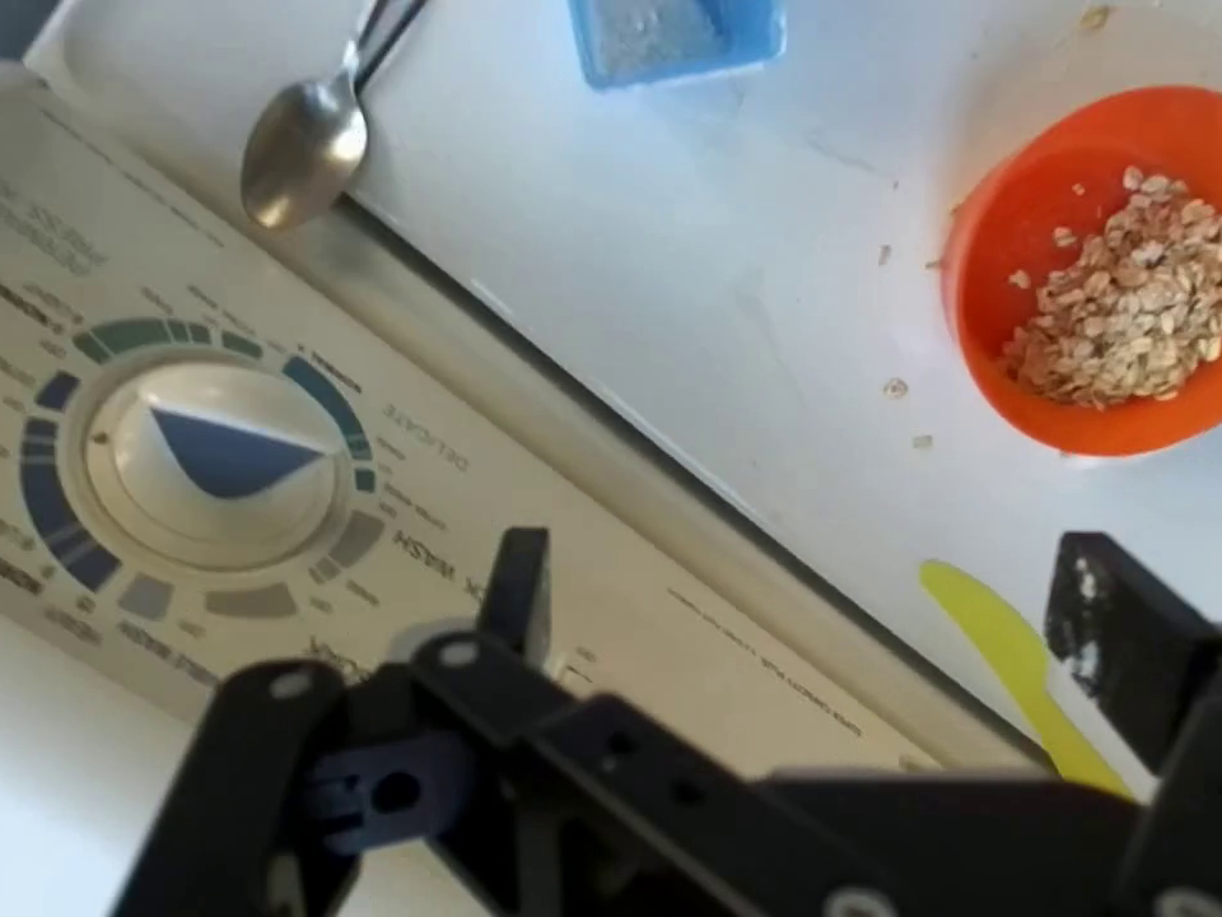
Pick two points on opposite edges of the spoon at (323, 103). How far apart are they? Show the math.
True span ≈ 2.9 cm
Opposite edges: (287, 85), (368, 126)
Apparent span = √((368 − 287)² + (126 − 85)²) = 91 px
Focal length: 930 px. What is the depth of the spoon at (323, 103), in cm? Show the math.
Distance from the camera = focal length × true span ÷ apparent span = 930 × 2.9 ÷ 91 = 29.6 cm
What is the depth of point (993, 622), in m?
0.39
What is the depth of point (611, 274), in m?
0.34
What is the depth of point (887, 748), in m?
0.36
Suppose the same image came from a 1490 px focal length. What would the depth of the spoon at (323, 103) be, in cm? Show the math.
Distance from the camera = focal length × true span ÷ apparent span = 1490 × 2.9 ÷ 91 = 47.5 cm
